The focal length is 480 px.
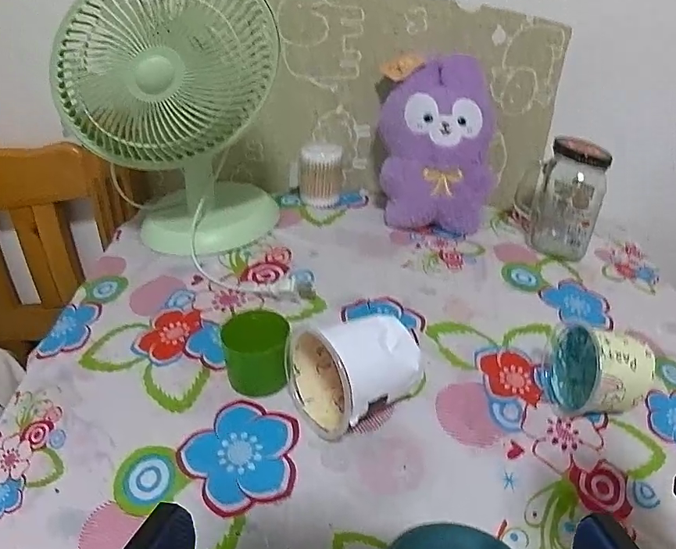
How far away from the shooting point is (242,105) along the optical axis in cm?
42.2

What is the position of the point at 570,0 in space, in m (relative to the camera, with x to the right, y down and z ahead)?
(0.279, -0.372, 0.496)

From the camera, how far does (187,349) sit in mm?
388

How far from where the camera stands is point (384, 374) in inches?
11.77

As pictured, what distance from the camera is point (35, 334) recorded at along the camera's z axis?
0.754 meters

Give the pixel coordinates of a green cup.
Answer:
(255, 350)

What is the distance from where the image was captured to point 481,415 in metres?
0.333

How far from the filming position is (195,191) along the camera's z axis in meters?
0.538

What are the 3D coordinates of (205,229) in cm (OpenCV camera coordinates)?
(-14.7, -5.4, 52.4)

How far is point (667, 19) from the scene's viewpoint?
48.6cm

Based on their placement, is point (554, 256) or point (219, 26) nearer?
point (219, 26)

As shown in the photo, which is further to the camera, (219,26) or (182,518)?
(219,26)

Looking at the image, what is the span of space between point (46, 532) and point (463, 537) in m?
0.263

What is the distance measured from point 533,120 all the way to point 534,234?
6.75 inches

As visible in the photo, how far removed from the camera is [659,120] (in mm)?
567

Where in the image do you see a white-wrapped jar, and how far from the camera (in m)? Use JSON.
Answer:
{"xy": [353, 375], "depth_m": 0.283}

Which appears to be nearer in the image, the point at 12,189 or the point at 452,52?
the point at 452,52

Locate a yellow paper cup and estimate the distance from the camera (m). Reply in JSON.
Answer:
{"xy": [599, 367], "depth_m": 0.297}

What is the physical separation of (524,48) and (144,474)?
2.024 feet

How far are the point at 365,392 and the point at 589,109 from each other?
531 millimetres

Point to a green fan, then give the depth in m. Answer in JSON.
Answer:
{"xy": [169, 98], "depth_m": 0.384}
